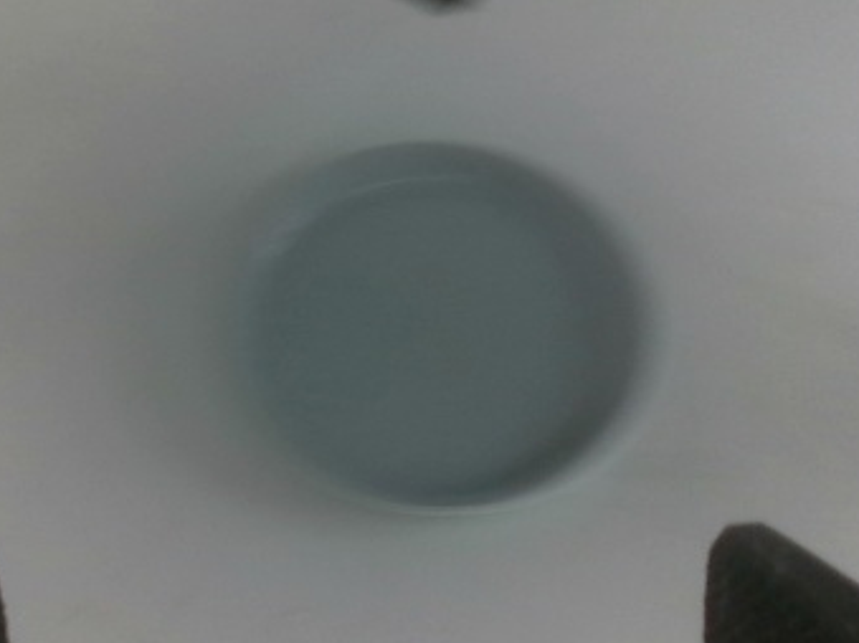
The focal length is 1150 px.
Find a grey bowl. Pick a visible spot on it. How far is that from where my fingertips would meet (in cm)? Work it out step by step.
Where the fingertips would meet: pixel (366, 628), depth ≈ 11.9 cm
Grey bowl: pixel (444, 302), depth ≈ 53.2 cm
Ahead = object depth - fingertip depth = 53.2 - 11.9 = 41.3 cm
Right of the fingertips ≈ 5.0 cm
Down from the fingertips ≈ -4.4 cm
Distance = √(ahead² + right² + down²) = √(41.3² + 5.0² + (-4.4)²) = 41.8 cm
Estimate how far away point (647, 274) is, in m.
0.536
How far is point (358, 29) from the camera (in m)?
0.647
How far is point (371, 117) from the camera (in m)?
0.608
